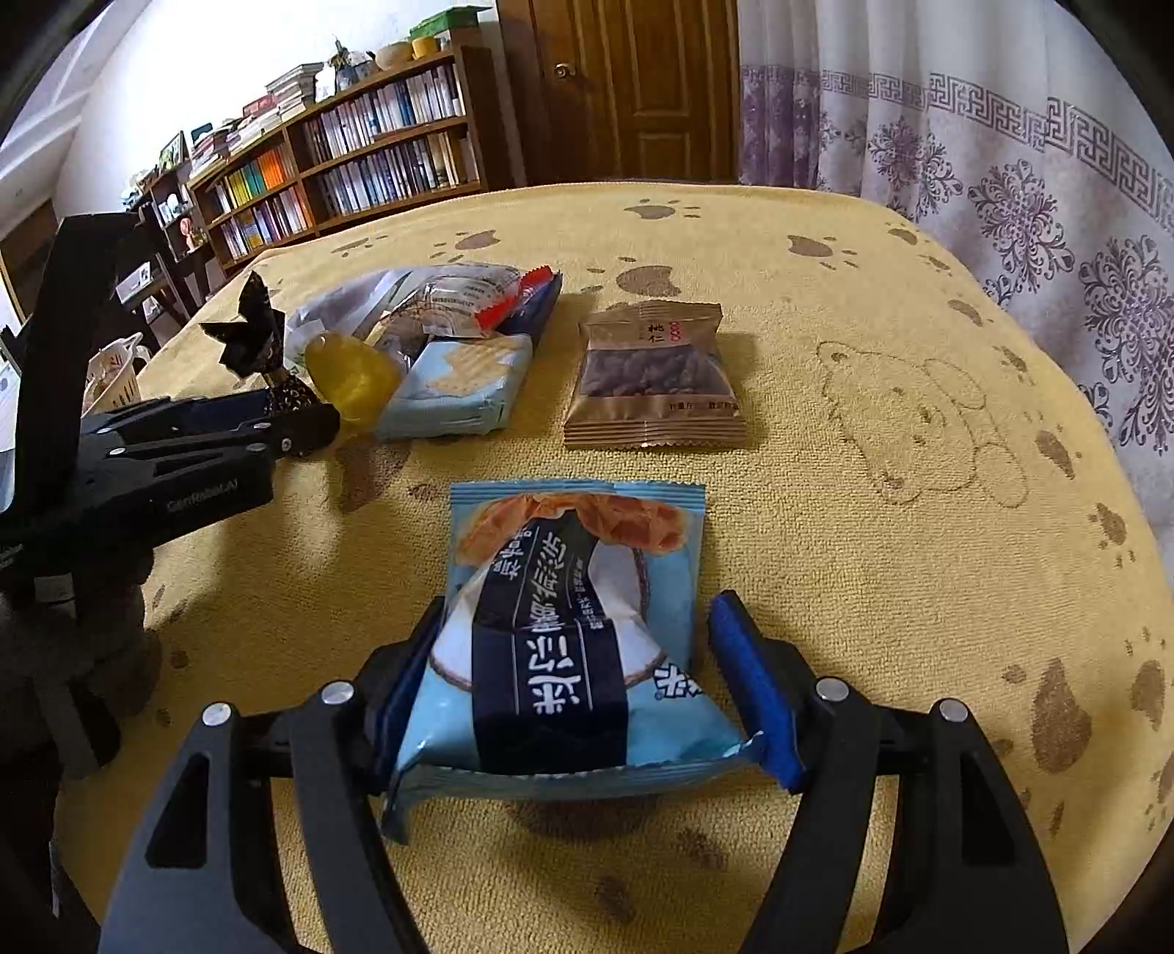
Can I get the width of the brown nut packet seen at (654,379)? A rough figure will do. -> 55 mm, roughly.
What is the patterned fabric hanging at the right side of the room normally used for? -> It is a curtain, normally used to cover a window or screen off part of a room.
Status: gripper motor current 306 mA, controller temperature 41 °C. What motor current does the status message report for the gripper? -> 306 mA
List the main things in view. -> There are several packaged snacks on a yellow cloth, two black grippers, shelves of books, a wooden door and a patterned curtain.
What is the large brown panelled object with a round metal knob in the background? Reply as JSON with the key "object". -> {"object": "door"}
